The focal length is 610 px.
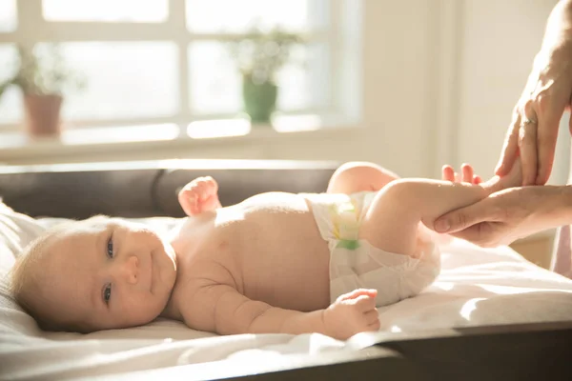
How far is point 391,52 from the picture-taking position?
2826mm

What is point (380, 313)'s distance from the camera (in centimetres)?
106

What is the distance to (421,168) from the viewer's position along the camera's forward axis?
9.77 feet

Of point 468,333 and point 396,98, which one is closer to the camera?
point 468,333

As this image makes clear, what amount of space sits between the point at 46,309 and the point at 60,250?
0.11 meters

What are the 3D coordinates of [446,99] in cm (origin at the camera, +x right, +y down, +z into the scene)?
(74, -42, 284)

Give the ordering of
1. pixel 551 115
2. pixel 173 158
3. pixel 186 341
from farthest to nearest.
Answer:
pixel 173 158, pixel 551 115, pixel 186 341

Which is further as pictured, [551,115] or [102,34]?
[102,34]

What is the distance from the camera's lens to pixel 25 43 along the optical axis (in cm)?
237

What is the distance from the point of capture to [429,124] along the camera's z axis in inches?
116

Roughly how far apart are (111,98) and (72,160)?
1.63 feet

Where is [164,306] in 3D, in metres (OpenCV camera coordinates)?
(-0.23, 0.22, 1.15)

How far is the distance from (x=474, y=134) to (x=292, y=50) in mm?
918

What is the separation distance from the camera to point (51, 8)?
247 cm

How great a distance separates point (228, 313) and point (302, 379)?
410 mm

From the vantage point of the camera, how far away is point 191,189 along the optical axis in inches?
53.4

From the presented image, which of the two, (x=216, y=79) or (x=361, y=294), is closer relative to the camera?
(x=361, y=294)

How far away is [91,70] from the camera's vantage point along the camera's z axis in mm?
2607

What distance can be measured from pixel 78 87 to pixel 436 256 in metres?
1.74

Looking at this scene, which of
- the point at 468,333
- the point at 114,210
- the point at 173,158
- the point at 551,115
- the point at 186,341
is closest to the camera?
the point at 468,333

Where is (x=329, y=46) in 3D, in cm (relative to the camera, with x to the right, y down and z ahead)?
(21, -70, 298)

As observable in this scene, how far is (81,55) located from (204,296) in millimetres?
1826

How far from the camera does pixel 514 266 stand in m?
1.23
